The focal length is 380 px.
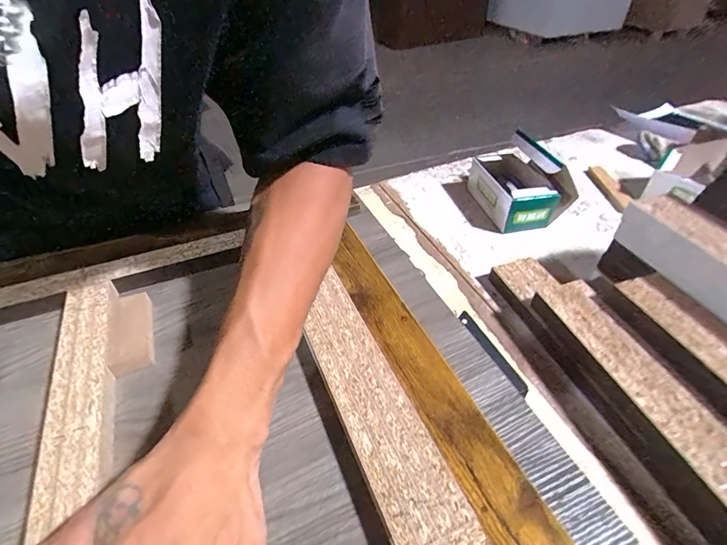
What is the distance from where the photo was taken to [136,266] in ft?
1.291

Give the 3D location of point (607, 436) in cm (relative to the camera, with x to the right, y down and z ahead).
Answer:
(18.7, 12.5, 29.4)

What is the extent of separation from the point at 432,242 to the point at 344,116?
23.1 cm

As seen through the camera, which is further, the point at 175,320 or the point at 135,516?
the point at 175,320

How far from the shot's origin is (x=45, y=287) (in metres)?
0.372

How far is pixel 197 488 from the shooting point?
0.683 feet

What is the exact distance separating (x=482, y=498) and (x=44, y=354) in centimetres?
37.5

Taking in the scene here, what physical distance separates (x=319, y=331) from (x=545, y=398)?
19.8 centimetres

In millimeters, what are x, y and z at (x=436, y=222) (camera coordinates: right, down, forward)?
(96, -66, 503)

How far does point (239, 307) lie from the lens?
0.259 m

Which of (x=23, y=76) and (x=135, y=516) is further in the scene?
(x=135, y=516)

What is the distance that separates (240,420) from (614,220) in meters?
0.484

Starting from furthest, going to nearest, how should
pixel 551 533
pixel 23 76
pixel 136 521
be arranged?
pixel 551 533
pixel 136 521
pixel 23 76

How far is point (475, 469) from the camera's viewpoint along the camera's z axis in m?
0.251

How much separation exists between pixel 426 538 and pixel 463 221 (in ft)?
1.211

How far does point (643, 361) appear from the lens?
29.4cm

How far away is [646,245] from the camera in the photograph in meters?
0.337

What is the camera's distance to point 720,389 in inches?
10.35

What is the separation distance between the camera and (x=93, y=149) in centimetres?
21.0

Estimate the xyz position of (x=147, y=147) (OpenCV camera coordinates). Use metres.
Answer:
(-0.129, -0.075, 0.230)

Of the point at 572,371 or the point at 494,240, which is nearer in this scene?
the point at 572,371

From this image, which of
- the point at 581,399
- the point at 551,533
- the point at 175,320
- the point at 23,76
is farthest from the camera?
the point at 175,320

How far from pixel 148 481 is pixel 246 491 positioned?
0.054m
